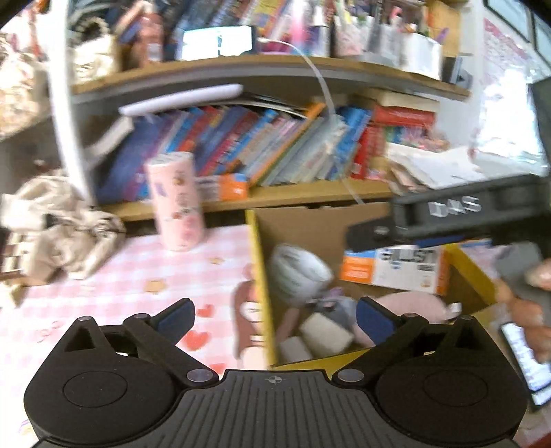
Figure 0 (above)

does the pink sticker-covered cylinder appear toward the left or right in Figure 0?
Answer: left
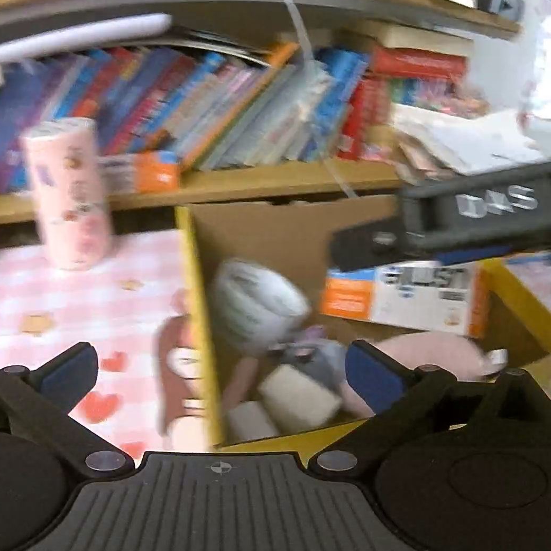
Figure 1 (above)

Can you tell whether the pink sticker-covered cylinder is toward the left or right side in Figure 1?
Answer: left
